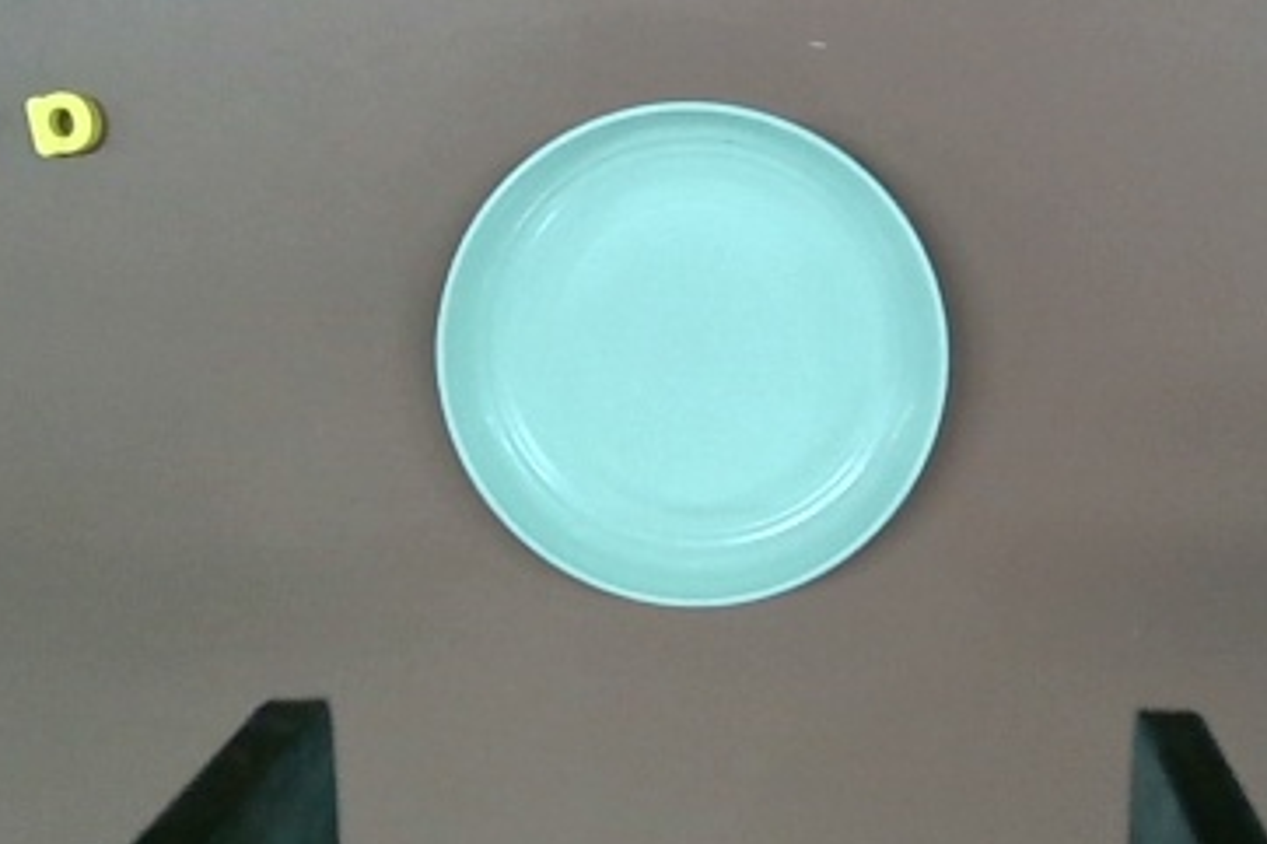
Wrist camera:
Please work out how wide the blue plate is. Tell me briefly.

19.8cm

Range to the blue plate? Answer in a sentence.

That's 54.2cm.

